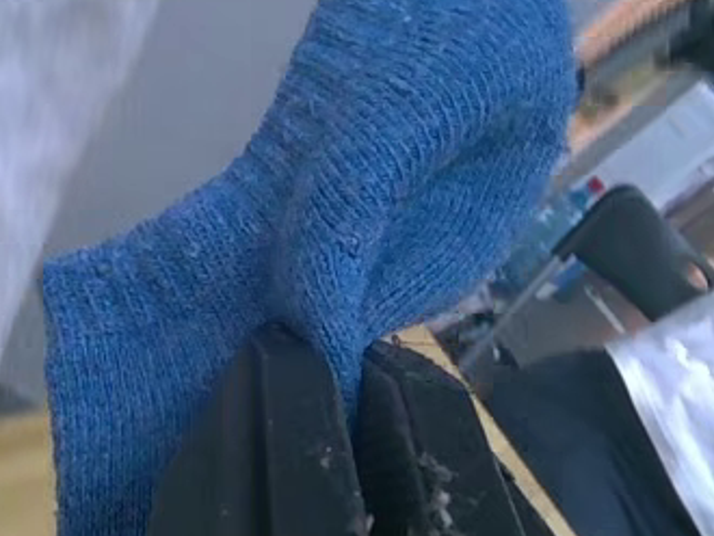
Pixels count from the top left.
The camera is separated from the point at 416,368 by 92 mm.
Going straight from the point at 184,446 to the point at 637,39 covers 135 mm.
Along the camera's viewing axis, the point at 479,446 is 76 mm out.
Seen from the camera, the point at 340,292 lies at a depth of 94 mm.
